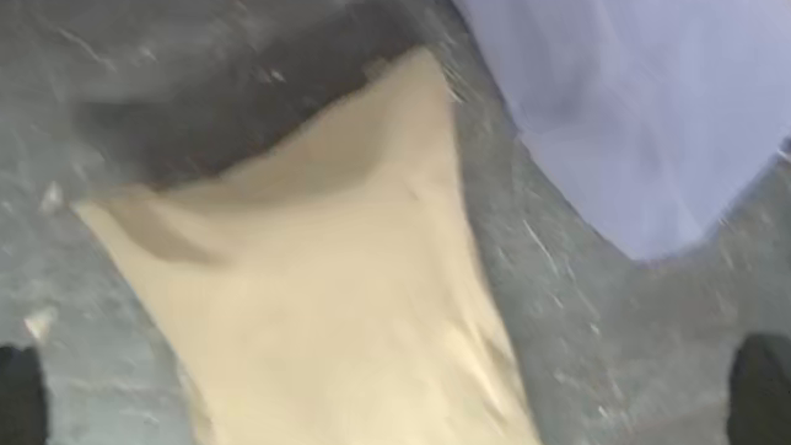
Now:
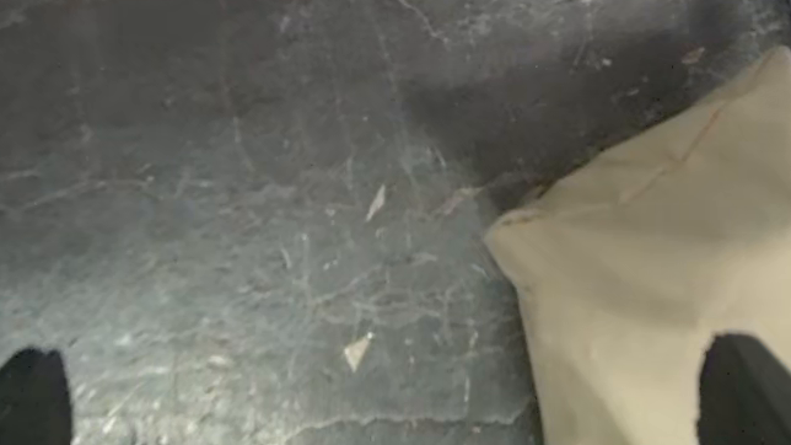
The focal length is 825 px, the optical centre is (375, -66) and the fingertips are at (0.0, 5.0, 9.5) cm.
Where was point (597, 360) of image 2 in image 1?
[161, 312]
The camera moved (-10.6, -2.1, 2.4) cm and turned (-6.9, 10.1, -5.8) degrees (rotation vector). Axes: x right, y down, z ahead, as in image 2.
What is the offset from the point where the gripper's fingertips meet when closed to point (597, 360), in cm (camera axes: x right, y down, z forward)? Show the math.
In image 1: (161, 312)
Lens distortion: small
Without the rotation = (161, 312) rotated by (6.9, -10.1, 5.8) degrees = (-23, 187)
Shift in x = -23 − 597 = -620 px
Pixels from centre = -23 − 375 = -398 px
Depth = (focal length × move right − pixels from centre × move ahead) ÷ shift = (825 × (-10.6) − (-398) × 2.4) ÷ (-620) = (-8745 − (-955.2)) ÷ (-620) = -7789.8 ÷ (-620) = 12.6 cm
Right of the camera ≈ 3.4 cm
Down from the camera ≈ 6.1 cm
From the fingertips = (right, down, depth) − fingertips = (3.4, 6.1, 12.6) − (0.0, 5.0, 9.5) = (3.4, 1.1, 3.1) cm
Would the fingertips close on that exact spot? no
